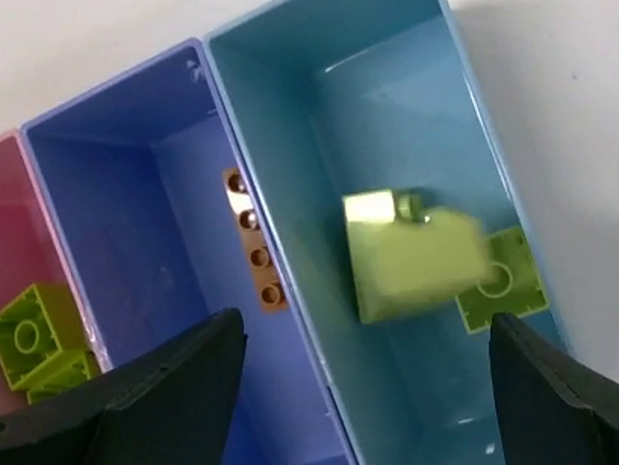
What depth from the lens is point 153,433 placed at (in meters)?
0.097

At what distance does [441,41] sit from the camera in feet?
0.757

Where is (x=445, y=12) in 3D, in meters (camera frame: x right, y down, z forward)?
(0.039, -0.062, 0.166)

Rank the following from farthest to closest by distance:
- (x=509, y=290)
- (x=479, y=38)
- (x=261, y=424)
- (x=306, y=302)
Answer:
(x=261, y=424) → (x=479, y=38) → (x=509, y=290) → (x=306, y=302)

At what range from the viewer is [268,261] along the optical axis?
247mm

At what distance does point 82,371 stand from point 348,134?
5.70 inches

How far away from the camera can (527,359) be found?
10.4 cm

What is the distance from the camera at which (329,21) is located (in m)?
0.204

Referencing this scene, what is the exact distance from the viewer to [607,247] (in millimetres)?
215

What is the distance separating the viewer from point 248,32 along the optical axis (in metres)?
0.193

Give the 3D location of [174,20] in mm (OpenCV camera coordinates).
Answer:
(-59, -94, 275)

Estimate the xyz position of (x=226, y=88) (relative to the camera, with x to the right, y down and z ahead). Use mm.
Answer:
(-25, -44, 190)

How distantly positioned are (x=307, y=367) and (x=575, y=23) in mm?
177

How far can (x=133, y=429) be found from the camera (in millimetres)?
90

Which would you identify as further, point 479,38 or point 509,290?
point 479,38

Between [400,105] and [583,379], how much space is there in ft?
0.541

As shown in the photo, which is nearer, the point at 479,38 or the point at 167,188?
the point at 479,38

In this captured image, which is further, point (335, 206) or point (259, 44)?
point (335, 206)

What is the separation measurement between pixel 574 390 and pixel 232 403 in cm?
8.2

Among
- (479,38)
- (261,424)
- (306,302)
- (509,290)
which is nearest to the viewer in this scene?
(306,302)

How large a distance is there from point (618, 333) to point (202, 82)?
184mm

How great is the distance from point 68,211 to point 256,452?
130mm

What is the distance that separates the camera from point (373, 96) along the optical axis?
24.2cm
